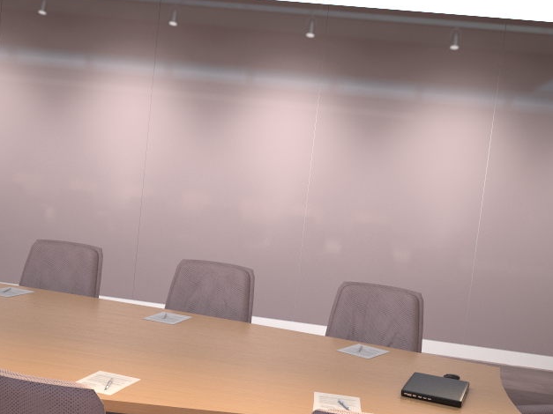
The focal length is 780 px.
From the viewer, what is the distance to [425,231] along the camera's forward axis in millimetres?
7101

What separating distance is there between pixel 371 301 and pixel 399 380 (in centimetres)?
121

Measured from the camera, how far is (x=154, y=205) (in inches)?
290

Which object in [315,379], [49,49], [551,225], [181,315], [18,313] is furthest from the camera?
[49,49]

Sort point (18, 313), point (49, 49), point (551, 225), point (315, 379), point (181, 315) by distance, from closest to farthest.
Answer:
point (315, 379) < point (18, 313) < point (181, 315) < point (551, 225) < point (49, 49)

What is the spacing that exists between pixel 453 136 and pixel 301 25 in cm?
170

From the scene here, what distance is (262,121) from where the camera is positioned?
722 centimetres

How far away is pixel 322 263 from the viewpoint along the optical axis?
7.22 meters

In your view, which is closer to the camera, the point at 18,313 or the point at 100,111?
the point at 18,313

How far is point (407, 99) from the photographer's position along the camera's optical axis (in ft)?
23.2

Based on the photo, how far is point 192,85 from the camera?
7.28 metres

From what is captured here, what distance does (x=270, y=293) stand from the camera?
729 centimetres

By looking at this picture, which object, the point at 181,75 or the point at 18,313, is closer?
the point at 18,313

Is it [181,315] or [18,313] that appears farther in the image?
[181,315]

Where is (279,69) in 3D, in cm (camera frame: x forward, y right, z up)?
(718, 2, 126)

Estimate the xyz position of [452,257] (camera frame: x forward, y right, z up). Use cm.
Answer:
(708, 159, -46)

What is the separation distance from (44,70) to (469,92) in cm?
395

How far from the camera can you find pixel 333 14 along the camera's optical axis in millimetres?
7106

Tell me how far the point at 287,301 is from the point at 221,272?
9.11 feet

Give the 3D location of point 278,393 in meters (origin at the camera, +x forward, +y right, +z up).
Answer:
(2.83, 0.01, -0.68)

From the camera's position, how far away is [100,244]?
7451 millimetres

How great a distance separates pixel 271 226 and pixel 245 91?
1273mm

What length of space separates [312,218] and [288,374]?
416 centimetres
